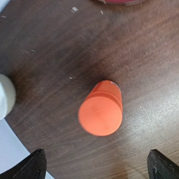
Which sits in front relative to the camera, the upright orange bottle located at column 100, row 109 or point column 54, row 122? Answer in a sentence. The upright orange bottle located at column 100, row 109 is in front.
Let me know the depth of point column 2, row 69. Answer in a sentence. I'd say 11.5 inches.
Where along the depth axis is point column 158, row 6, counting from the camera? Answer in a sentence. It's 7.1 inches away.
